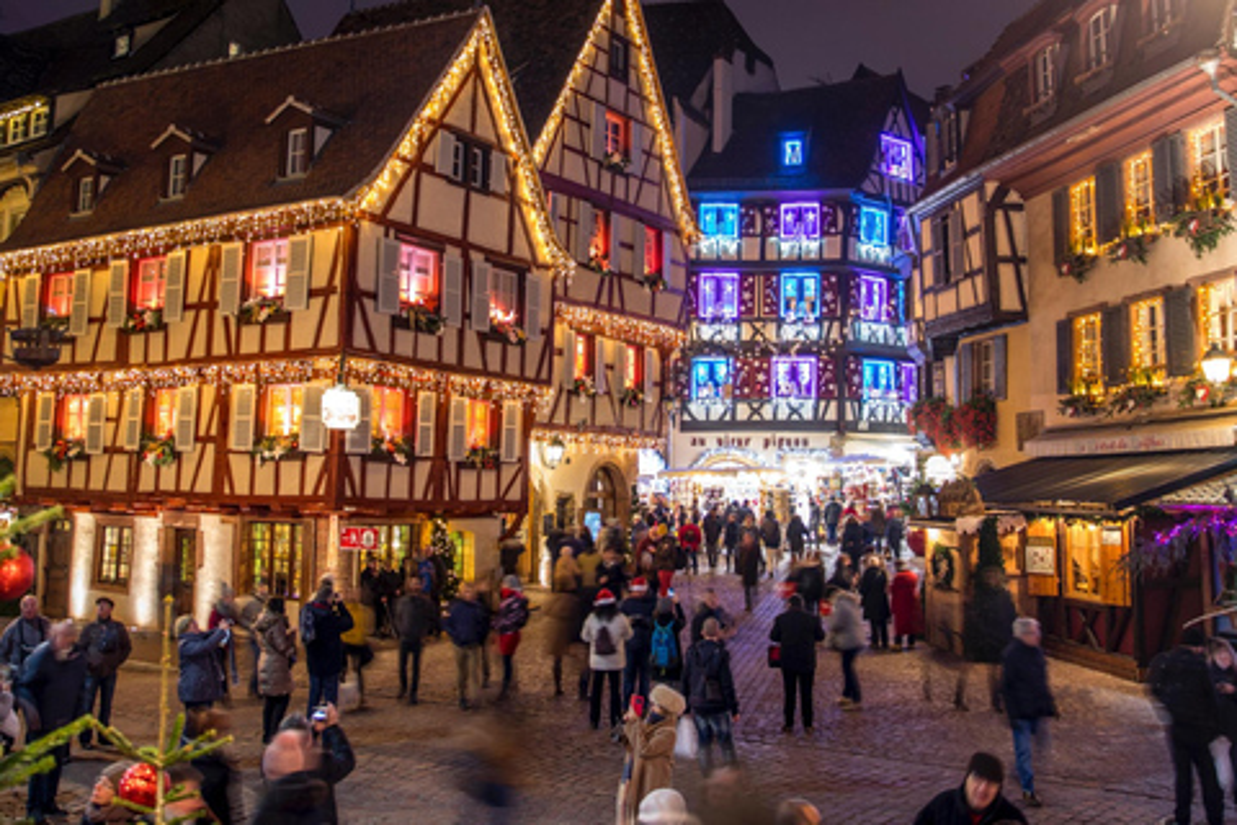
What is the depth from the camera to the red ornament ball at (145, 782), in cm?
598.8
